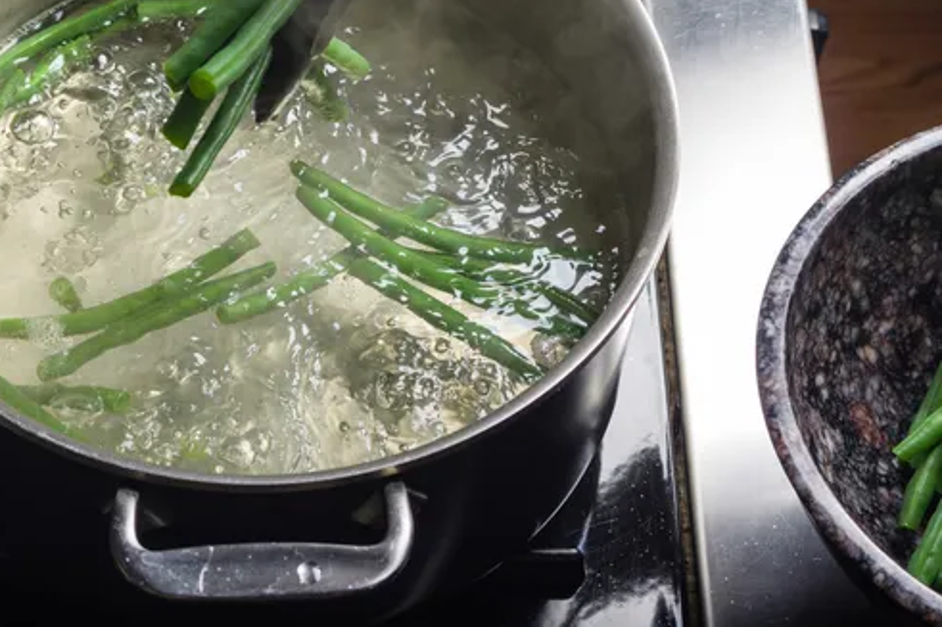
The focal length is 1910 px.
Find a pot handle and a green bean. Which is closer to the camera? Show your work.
Pot handle: at (261, 558), depth ≈ 54.4 cm
Green bean: at (430, 267), depth ≈ 66.5 cm
Comparison: 54.4 < 66.5
Answer: pot handle
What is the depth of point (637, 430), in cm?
68.7
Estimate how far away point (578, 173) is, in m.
0.71
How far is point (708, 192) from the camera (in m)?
0.74
